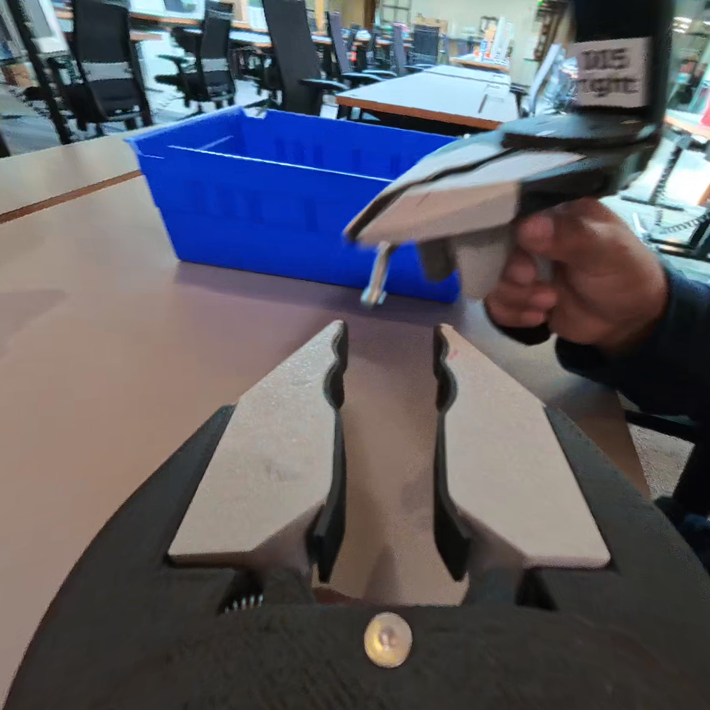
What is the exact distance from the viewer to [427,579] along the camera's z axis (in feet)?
0.575

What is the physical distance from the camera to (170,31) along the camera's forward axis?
3579mm

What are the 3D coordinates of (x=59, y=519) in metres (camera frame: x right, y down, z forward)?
(-0.133, 0.076, 0.194)

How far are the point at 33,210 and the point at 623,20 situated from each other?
0.553 metres

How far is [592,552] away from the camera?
5.9 centimetres

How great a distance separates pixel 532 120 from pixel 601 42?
0.042 m

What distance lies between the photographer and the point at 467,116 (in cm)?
155.2

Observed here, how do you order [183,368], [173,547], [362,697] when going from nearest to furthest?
[362,697] < [173,547] < [183,368]

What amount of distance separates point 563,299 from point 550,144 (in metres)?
0.085

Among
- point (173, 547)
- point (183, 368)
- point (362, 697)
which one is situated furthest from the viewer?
point (183, 368)

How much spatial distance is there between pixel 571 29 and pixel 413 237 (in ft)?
0.467

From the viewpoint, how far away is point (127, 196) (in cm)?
51.3

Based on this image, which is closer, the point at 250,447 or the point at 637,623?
the point at 637,623

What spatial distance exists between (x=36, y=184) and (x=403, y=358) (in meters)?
0.513

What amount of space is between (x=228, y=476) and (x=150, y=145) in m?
0.360

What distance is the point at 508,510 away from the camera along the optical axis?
0.067 metres

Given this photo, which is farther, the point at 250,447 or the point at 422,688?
the point at 250,447

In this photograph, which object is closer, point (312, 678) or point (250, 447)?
point (312, 678)

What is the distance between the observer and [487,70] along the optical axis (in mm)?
4677

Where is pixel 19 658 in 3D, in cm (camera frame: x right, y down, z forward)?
(-11.9, 10.9, 15.2)

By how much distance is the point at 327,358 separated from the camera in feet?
0.367

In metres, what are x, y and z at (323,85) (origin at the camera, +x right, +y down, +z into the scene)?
(-0.133, -1.258, 1.912)

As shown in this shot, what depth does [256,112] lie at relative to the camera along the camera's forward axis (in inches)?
144.98
